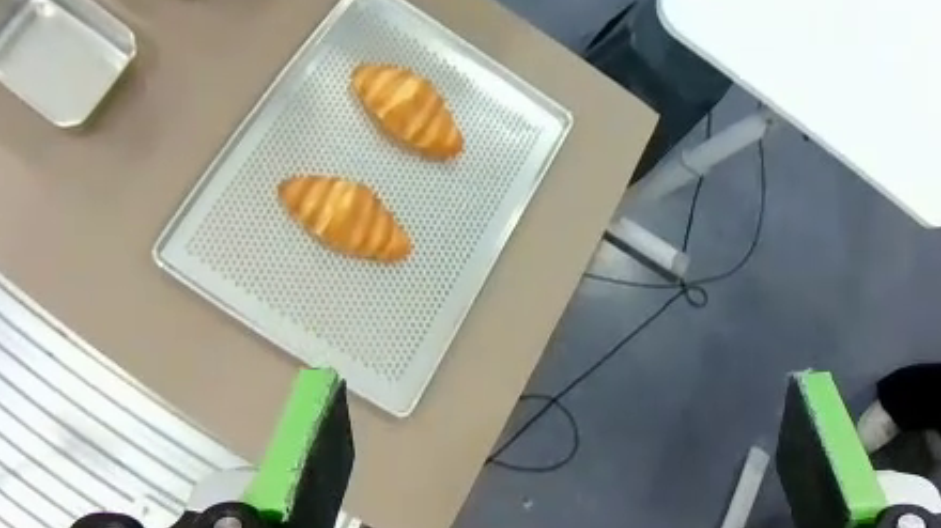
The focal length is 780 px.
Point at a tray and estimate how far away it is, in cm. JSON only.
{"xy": [381, 323], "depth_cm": 76.8}
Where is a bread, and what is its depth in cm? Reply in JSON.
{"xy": [343, 212], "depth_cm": 74.3}
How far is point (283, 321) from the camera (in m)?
0.730
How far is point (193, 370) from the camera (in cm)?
67.9
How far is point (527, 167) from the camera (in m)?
0.886
